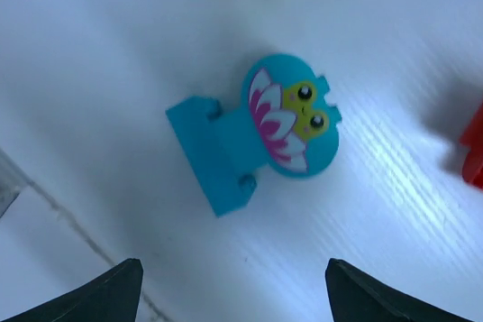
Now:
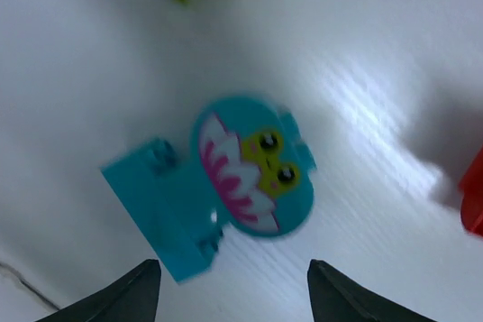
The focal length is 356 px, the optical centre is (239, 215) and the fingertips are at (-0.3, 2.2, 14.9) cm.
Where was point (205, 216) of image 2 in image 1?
[247, 155]
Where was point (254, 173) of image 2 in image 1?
[291, 118]
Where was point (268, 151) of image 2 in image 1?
[303, 100]
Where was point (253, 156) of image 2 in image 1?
[291, 104]
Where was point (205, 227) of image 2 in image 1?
[246, 165]
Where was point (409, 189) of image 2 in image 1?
[418, 152]
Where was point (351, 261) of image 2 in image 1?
[367, 212]
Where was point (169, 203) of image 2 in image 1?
[219, 142]
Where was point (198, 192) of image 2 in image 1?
[244, 134]
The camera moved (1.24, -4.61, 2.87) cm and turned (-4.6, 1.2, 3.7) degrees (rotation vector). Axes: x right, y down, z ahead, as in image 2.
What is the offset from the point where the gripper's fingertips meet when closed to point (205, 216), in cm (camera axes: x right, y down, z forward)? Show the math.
In image 1: (247, 155)
Lens distortion: small
With the camera's turn undone = (247, 155) rotated by (4.6, -1.2, -3.7) degrees = (235, 125)
Shift in y = 125 - 216 = -91 px
Pixels from centre = 125 - 215 = -90 px
Depth = (focal length * move down - pixels from centre * move ahead) / shift = (356 * (-4.61) - (-90) * 2.87) / (-91) = (-1641.16 - (-258.3)) / (-91) = -1382.86 / (-91) = 15.2 cm
Right of the camera = (x - centre x) * depth / focal length = (205 - 239) * 15.2 / 356 = -1.5 cm
Down from the camera = (y - centre y) * depth / focal length = (216 - 215) * 15.2 / 356 = 0.0 cm
Offset = (right, down, depth) - fingertips = (-1.5, 0.0, 15.2) - (-0.3, 2.2, 14.9) = (-1.2, -2.2, 0.3) cm
Would the fingertips close on that exact spot? no
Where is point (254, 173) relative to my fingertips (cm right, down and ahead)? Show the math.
In image 1: (291, 118)
Lens distortion: small
With the camera's turn undone = (291, 118) rotated by (4.6, -1.2, -3.7) degrees = (277, 84)
Shift in y = 84 - 173 = -89 px
Pixels from centre = 84 - 215 = -131 px
Depth = (focal length * move down - pixels from centre * move ahead) / shift = (356 * (-4.61) - (-131) * 2.87) / (-89) = (-1641.16 - (-375.97)) / (-89) = -1265.19 / (-89) = 14.2 cm
Right of the camera = (x - centre x) * depth / focal length = (254 - 239) * 14.2 / 356 = 0.6 cm
Down from the camera = (y - centre y) * depth / focal length = (173 - 215) * 14.2 / 356 = -1.7 cm
Offset = (right, down, depth) - fingertips = (0.6, -1.7, 14.2) - (-0.3, 2.2, 14.9) = (0.9, -3.9, -0.7) cm
Would the fingertips close on that exact spot? no
